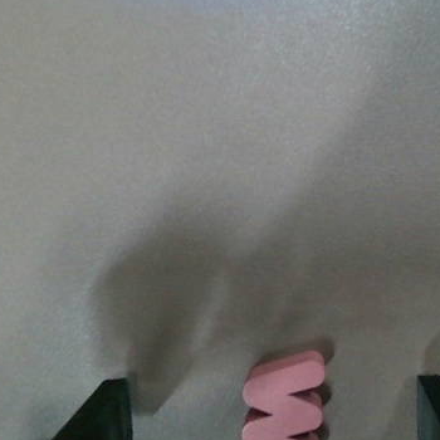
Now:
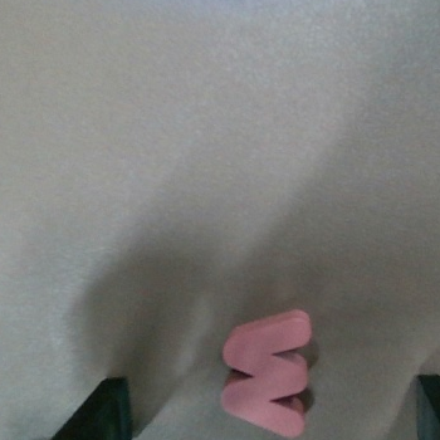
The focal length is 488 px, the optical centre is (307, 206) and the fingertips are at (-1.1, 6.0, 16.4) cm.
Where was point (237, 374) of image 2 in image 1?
[256, 413]
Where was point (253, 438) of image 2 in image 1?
out of view
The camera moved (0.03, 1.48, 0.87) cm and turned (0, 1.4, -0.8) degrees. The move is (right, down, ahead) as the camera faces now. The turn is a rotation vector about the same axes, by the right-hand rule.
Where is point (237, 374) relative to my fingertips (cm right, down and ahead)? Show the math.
Match in image 1: (256, 413)
Lens distortion: small
With the camera's turn undone = (256, 413) rotated by (0, -1.4, 0.8) degrees = (241, 413)
Shift in y = 413 - 374 = 39 px
Pixels from centre = 413 - 206 = 207 px
Depth = (focal length * move down - pixels from centre * move ahead) / shift = (488 * 1.48 - 207 * 0.87) / 39 = (722.24 - 180.09) / 39 = 542.15 / 39 = 13.9 cm
Right of the camera = (x - centre x) * depth / focal length = (237 - 307) * 13.9 / 488 = -2.0 cm
Down from the camera = (y - centre y) * depth / focal length = (374 - 206) * 13.9 / 488 = 4.8 cm
From the fingertips = (right, down, depth) - fingertips = (-2.0, 4.8, 13.9) - (-1.1, 6.0, 16.4) = (-0.9, -1.2, -2.5) cm
Between the fingers? maybe
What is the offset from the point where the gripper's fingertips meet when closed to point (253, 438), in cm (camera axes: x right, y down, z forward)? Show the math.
Match in image 1: out of view, so can't triangulate
Depth by eye ≈ 14.9 cm
Right of the camera = (x - centre x) * depth / focal length = (253 - 307) * 14.9 / 488 = -1.6 cm
Down from the camera = (y - centre y) * depth / focal length = (438 - 206) * 14.9 / 488 = 7.1 cm
From the fingertips = (right, down, depth) - fingertips = (-1.6, 7.1, 14.9) - (-1.1, 6.0, 16.4) = (-0.5, 1.1, -1.5) cm
Between the fingers? yes
